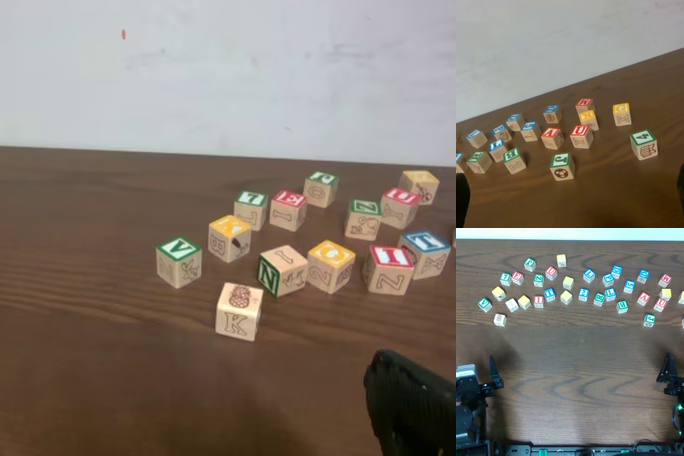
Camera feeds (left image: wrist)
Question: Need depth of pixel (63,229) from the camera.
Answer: Roughly 431 mm

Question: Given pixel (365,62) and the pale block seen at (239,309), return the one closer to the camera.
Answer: The pale block seen at (239,309)

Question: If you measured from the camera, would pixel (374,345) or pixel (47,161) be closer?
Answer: Pixel (374,345)

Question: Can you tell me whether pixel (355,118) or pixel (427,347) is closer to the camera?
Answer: Pixel (427,347)

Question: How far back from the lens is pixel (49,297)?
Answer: Roughly 341 mm

